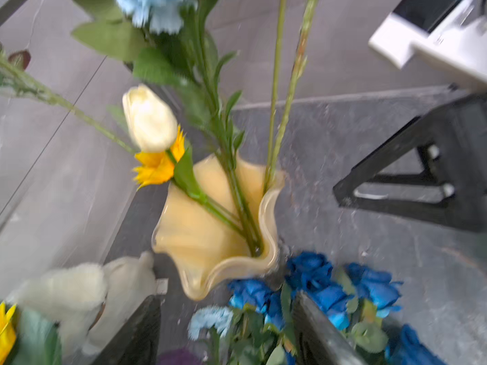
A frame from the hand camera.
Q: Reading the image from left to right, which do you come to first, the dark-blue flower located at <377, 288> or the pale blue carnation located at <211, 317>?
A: the pale blue carnation
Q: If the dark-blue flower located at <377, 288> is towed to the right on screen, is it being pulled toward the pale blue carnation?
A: no
